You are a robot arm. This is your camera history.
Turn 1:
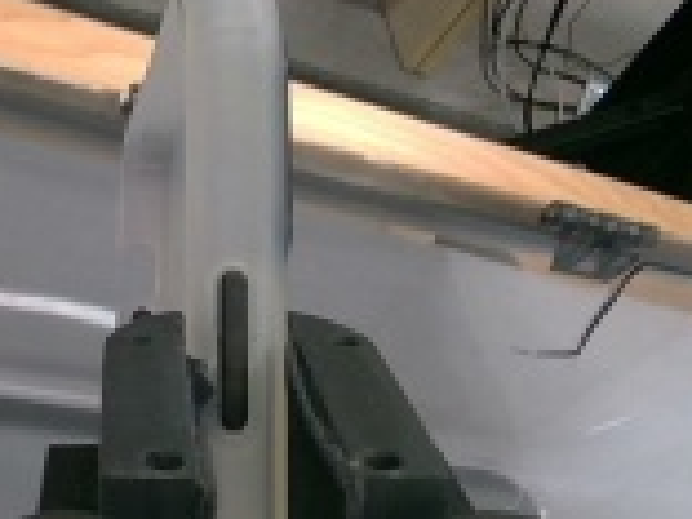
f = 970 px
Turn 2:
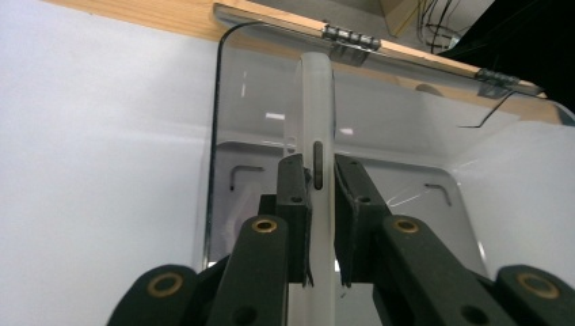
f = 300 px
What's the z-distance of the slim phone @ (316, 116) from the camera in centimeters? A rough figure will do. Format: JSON {"estimate_cm": 9}
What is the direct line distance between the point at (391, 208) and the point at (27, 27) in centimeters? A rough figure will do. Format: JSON {"estimate_cm": 29}
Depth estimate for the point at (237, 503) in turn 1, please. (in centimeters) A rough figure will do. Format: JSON {"estimate_cm": 9}
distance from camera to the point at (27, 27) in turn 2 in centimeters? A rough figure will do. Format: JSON {"estimate_cm": 20}
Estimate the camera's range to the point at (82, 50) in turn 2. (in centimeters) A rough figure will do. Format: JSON {"estimate_cm": 20}
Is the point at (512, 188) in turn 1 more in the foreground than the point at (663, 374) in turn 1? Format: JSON {"estimate": false}
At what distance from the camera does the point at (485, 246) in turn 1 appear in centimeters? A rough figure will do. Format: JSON {"estimate_cm": 23}
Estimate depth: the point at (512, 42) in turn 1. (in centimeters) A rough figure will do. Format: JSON {"estimate_cm": 188}
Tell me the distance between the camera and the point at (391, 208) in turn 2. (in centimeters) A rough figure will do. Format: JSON {"estimate_cm": 23}
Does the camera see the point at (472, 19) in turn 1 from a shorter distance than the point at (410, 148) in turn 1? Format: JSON {"estimate": false}
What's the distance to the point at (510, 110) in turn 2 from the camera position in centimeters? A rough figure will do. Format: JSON {"estimate_cm": 20}
